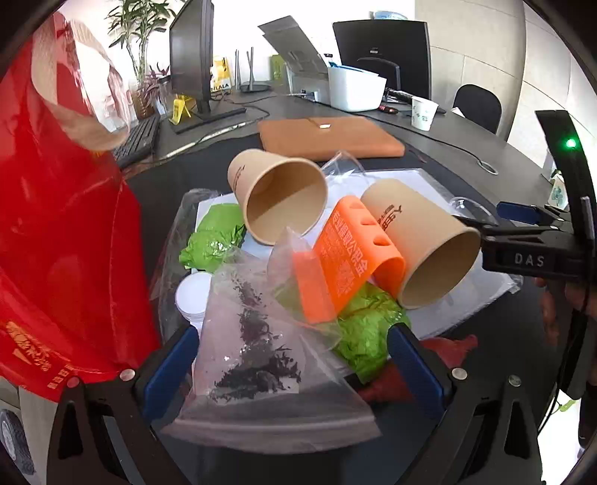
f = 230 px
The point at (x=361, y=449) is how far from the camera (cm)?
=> 10.0 centimetres
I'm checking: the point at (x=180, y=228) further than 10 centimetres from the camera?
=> yes
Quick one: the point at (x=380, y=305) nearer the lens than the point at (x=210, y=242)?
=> yes
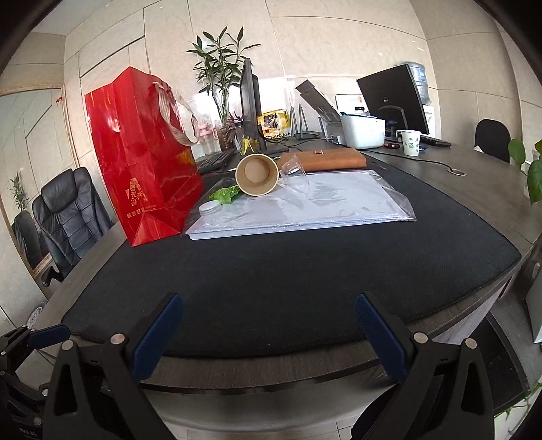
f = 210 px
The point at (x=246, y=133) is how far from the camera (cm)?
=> 92.4 centimetres
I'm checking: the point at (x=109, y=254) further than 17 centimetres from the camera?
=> yes
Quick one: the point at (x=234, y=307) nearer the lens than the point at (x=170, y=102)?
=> yes
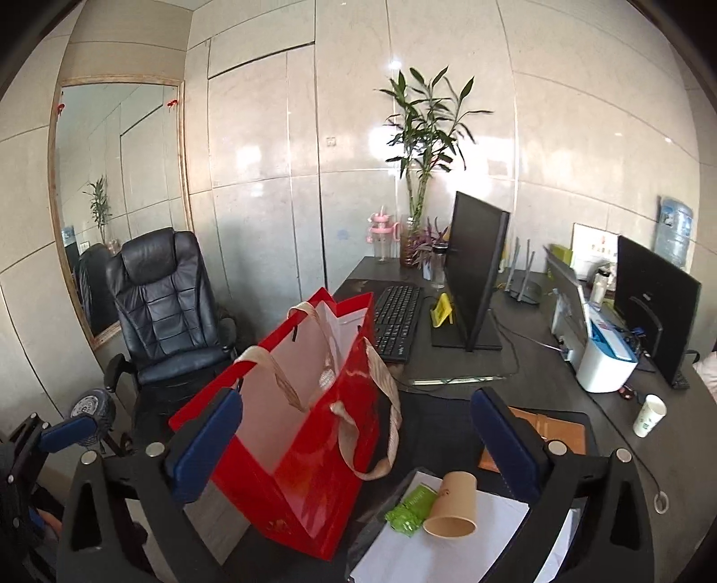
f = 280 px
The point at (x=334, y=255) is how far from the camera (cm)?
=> 152.7 centimetres
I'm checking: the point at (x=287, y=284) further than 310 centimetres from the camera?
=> no
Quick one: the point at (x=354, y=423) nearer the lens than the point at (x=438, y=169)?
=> yes
